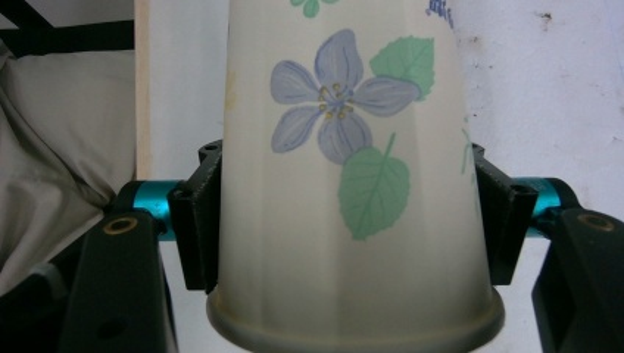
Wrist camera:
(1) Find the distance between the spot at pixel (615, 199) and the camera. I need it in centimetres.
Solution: 18.8 centimetres.
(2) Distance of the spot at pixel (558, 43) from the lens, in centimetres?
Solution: 20.1 centimetres.
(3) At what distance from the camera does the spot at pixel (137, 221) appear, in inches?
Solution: 2.5 inches.
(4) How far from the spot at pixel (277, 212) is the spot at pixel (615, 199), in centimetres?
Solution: 22.7 centimetres.
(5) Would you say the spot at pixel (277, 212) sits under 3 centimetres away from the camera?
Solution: No.
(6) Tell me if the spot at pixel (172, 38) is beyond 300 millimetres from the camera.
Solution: No.
